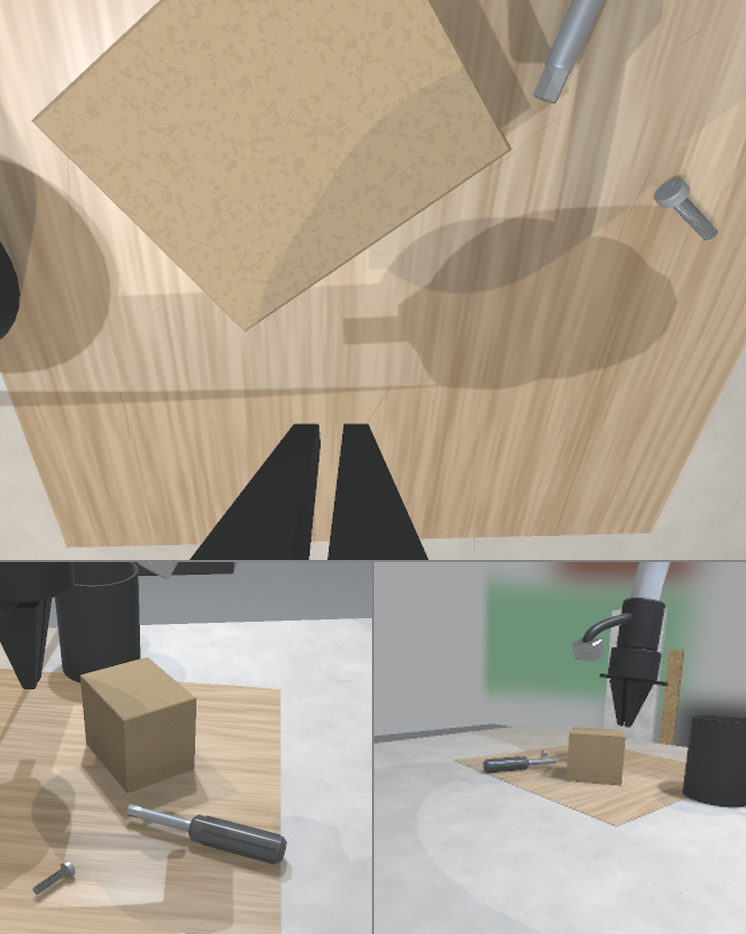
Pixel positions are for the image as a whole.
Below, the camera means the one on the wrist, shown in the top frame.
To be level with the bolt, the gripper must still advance 0.075 m.
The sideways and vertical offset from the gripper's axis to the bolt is 0.132 m to the right and 0.045 m up.
